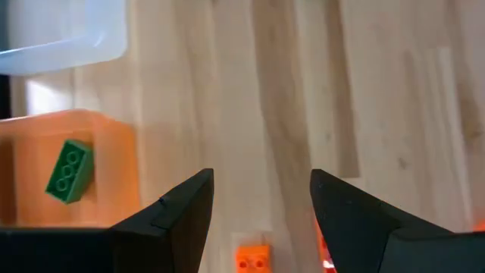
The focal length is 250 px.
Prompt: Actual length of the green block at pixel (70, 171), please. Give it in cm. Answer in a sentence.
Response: Judging from the image, the green block at pixel (70, 171) is about 6.8 cm long.

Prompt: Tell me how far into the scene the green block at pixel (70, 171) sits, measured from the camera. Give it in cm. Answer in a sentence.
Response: In camera coordinates, the green block at pixel (70, 171) has a depth of 26.4 cm.

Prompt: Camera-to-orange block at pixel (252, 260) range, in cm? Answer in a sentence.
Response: Relative to the camera, the orange block at pixel (252, 260) sits at a depth of 22.8 cm.

